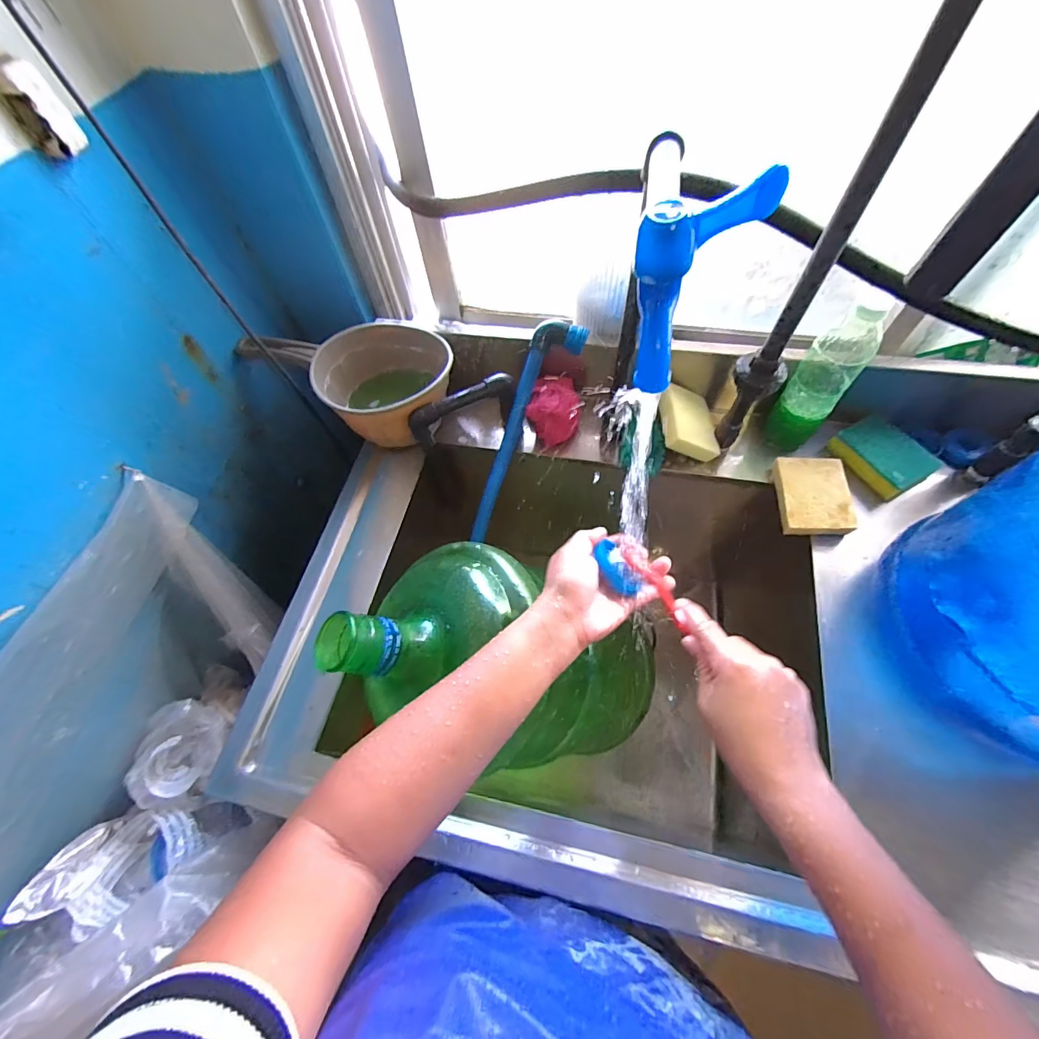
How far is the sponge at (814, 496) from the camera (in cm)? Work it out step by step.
Edge pixels: (776, 496), (852, 496)
Real size ≈ 9.6 cm
Size in pixels = 852 − 776 = 76 px
Focal length ≈ 440 px
Depth = focal length × real size ÷ size in pixels = 440 × 9.6 ÷ 76 = 55.6 cm
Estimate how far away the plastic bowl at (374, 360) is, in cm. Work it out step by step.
Edge pixels: (309, 379), (449, 379)
Real size ≈ 20.5 cm
Size in pixels = 449 − 309 = 140 px
Depth = focal length × real size ÷ size in pixels = 440 × 20.5 ÷ 140 = 64.4 cm
